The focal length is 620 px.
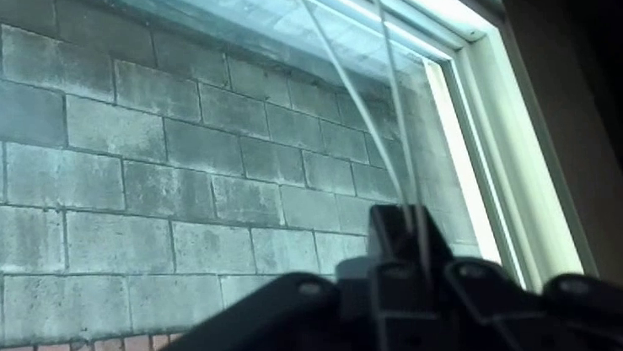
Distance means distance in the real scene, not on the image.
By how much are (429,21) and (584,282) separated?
61.8cm

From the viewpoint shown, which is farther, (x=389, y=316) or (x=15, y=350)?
(x=15, y=350)

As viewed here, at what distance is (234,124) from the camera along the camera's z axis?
2.557m

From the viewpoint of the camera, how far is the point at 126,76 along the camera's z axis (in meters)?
2.201

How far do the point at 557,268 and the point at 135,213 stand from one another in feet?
5.253

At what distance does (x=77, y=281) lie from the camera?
1790 mm

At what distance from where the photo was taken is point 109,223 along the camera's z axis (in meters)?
1.937

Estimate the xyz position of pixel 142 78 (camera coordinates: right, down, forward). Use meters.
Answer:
(-0.624, -0.357, 2.261)

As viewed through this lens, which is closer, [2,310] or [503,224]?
[503,224]

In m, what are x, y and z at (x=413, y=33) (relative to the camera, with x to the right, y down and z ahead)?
(0.114, -0.160, 0.702)

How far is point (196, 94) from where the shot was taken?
2445 millimetres

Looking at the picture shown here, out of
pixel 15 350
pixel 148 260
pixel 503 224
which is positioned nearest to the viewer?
pixel 503 224

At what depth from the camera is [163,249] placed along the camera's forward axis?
81.32 inches

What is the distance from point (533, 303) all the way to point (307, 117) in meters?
2.875

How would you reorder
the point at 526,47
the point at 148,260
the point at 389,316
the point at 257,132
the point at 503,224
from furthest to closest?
the point at 257,132 > the point at 148,260 > the point at 503,224 > the point at 526,47 > the point at 389,316

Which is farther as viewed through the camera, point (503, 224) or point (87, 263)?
point (87, 263)

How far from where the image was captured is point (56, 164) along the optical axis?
1866mm

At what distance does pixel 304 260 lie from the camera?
2.605m

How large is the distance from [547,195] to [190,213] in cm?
168.6

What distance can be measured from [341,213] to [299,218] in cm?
31.8

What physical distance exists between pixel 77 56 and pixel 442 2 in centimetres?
169.6

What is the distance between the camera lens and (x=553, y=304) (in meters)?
0.120

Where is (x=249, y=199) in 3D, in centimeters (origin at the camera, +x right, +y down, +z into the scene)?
(-25.2, 9.7, 247.8)
